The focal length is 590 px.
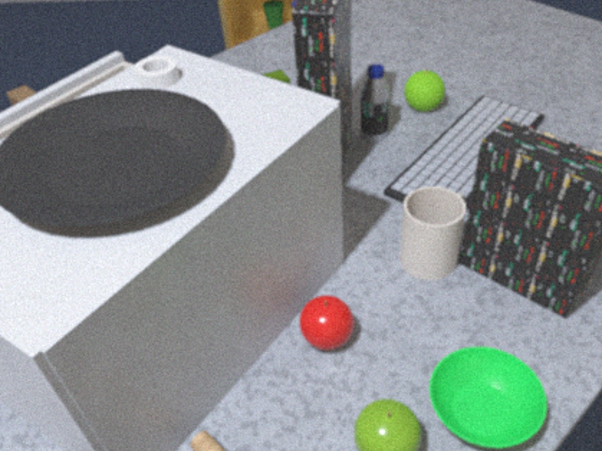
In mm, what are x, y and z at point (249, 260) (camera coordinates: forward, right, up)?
(654, -56, -39)

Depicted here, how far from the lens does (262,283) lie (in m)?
0.696

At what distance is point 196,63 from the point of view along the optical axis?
2.585 feet

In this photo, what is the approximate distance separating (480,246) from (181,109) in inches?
16.96

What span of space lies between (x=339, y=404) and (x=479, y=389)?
16.9cm

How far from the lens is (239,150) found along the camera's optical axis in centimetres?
64.0

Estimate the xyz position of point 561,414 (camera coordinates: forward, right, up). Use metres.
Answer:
(0.669, 0.305, -0.221)

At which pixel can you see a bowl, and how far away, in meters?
(487, 397), 0.688 meters

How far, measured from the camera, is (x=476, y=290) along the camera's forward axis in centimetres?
81.7

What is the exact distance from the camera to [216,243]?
59.2 cm

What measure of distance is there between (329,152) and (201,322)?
25.2cm

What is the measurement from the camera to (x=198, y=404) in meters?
0.676

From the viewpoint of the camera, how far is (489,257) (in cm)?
80.8

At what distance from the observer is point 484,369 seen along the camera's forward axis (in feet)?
2.310

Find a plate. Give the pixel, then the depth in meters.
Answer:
[105, 157], 0.638 meters

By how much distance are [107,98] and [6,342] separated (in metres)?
0.323
